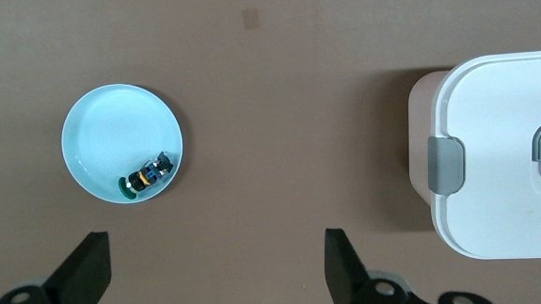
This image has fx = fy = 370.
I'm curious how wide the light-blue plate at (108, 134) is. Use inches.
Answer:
7.4 inches
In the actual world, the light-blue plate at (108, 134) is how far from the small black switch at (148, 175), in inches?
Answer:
3.8 inches
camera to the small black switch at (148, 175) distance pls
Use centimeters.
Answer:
53.3 centimeters
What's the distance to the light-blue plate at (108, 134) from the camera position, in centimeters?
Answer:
56.7 centimeters
